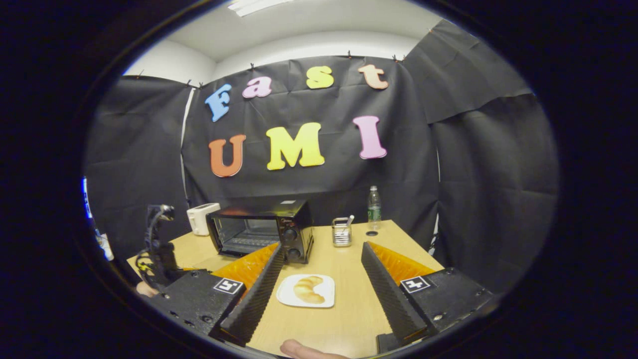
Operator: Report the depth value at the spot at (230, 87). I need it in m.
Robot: The camera is 0.907m from the spot at (230, 87).
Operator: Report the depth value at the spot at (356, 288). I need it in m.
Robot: The camera is 0.301m from the spot at (356, 288).
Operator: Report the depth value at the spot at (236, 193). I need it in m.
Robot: The camera is 0.952m from the spot at (236, 193).
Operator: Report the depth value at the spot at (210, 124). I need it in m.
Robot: The camera is 0.934m from the spot at (210, 124).
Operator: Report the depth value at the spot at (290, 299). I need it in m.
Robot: The camera is 0.259m from the spot at (290, 299).
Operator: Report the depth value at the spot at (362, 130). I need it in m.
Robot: The camera is 0.891m from the spot at (362, 130).
